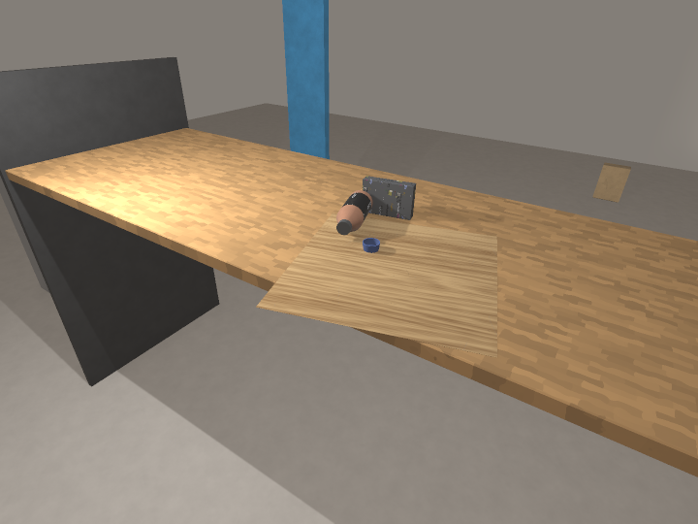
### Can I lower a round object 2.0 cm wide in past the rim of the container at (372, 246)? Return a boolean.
True

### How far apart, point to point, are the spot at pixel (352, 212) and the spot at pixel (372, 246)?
Approximately 9.7 cm

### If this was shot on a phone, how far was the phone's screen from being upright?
Approximately 31°

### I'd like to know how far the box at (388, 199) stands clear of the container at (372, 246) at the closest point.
Approximately 14.6 cm

